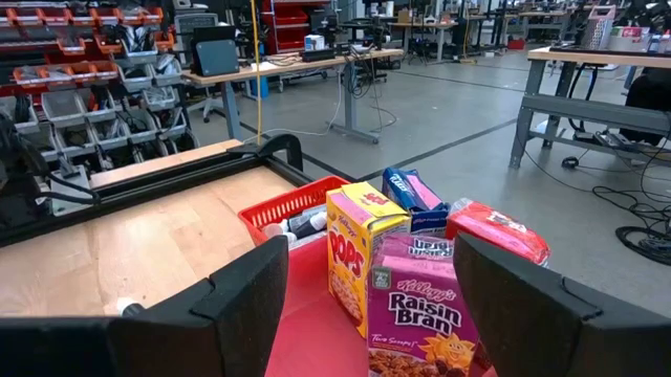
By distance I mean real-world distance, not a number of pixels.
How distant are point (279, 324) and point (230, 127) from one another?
2380 millimetres

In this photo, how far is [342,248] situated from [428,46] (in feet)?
22.619

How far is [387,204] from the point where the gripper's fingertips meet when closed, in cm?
17.4

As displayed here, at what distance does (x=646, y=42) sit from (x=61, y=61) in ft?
10.029

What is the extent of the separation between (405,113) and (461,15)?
11.692ft

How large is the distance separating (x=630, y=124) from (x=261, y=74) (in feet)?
7.213

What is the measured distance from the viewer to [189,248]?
440 millimetres

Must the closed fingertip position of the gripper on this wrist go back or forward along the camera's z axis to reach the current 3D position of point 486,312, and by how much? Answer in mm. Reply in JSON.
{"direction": "back", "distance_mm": 22}

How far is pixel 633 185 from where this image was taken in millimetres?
2193

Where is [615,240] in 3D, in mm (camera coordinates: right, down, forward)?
(1432, 257, 1723)

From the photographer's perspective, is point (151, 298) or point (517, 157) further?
point (517, 157)

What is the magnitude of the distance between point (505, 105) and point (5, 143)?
4.307 m

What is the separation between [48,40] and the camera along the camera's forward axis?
5.329 ft

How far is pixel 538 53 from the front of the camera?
6.854 feet

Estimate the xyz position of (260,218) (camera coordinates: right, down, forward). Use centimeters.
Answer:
(-9.5, 3.5, 42.3)

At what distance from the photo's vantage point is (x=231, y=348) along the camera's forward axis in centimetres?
6.5

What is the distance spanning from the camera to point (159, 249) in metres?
0.439

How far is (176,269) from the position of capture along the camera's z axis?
404mm

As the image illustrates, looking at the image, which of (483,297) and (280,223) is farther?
(280,223)

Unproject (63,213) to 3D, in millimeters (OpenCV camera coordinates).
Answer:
(-397, 33, 487)

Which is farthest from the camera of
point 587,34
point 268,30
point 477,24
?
point 477,24

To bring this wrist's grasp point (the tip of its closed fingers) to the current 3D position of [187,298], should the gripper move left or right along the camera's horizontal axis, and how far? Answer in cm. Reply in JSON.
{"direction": "left", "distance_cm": 3.9}

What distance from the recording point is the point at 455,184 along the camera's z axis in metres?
2.307

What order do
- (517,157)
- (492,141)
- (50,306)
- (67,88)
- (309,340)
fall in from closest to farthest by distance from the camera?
(309,340) → (50,306) → (67,88) → (517,157) → (492,141)

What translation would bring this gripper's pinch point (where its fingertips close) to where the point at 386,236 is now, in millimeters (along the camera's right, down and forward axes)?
(27, 16, 147)

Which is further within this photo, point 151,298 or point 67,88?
point 67,88

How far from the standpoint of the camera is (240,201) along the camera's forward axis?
542mm
